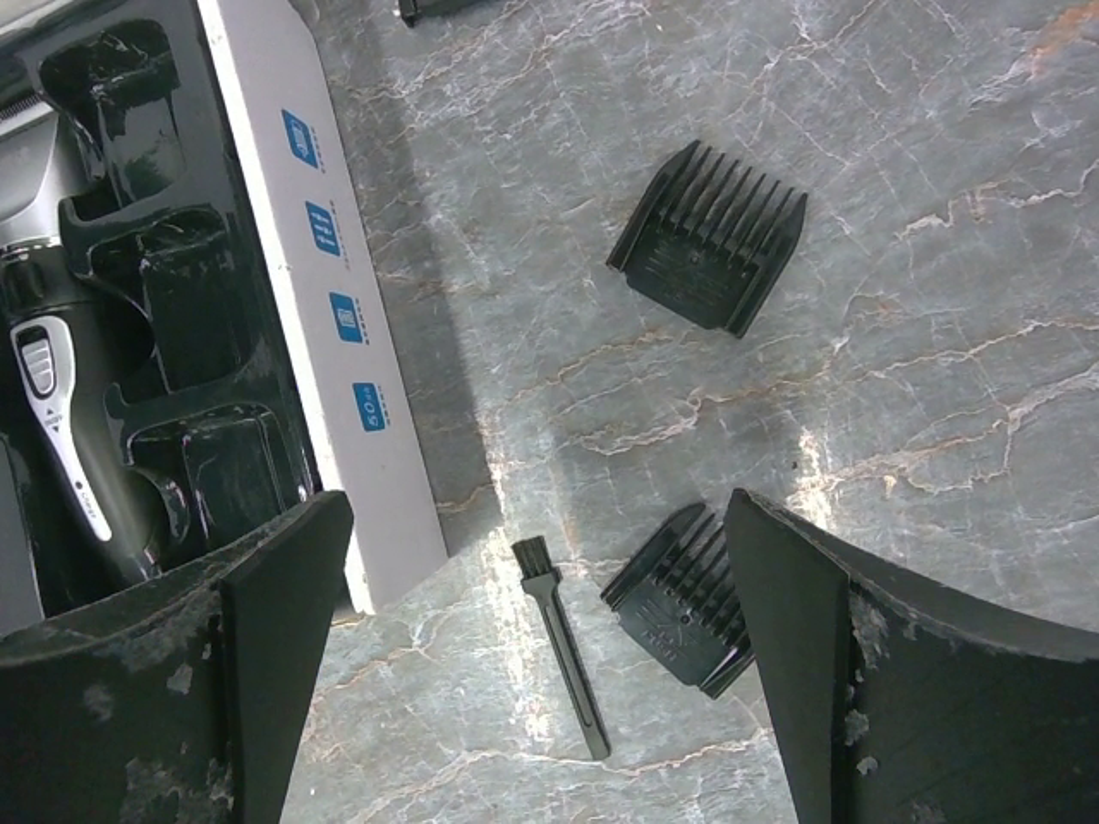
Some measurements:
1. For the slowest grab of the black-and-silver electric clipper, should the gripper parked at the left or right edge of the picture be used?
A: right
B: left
A
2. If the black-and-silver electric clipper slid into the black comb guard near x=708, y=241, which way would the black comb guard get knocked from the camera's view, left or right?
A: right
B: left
A
